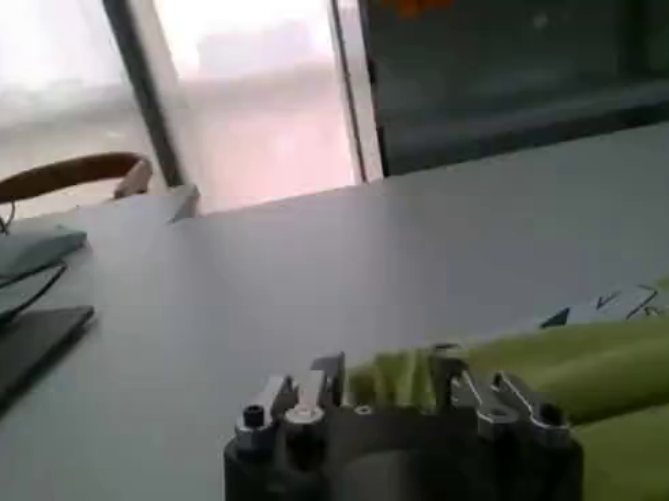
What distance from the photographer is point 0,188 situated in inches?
61.44

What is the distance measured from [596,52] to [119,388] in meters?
1.689

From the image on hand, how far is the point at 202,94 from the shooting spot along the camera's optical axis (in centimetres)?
163.5

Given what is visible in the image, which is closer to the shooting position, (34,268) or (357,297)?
(357,297)

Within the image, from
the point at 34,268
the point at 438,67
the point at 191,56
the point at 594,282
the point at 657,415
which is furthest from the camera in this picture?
the point at 191,56

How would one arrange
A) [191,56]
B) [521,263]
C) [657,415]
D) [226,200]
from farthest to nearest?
[226,200]
[191,56]
[521,263]
[657,415]

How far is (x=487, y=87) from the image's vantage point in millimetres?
1457

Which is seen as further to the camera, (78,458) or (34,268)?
(34,268)

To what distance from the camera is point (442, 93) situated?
4.780ft

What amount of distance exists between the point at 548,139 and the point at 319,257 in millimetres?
1356

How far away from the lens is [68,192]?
1.695 meters

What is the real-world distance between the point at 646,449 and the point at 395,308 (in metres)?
0.173

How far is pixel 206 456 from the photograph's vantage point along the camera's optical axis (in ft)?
0.755

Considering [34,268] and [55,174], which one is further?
[55,174]

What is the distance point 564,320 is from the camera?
246mm

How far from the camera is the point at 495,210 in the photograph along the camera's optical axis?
44.4 centimetres

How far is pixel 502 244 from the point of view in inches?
14.75

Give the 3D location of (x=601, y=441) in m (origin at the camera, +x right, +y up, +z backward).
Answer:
(0.110, -0.079, -0.176)

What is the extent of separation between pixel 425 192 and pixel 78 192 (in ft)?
5.161

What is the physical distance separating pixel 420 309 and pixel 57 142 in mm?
1795

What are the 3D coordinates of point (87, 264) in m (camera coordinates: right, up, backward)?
(-0.280, -0.017, -0.527)

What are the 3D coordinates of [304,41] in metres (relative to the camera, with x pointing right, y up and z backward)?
(-0.101, 0.724, -1.570)

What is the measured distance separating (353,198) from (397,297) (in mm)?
252
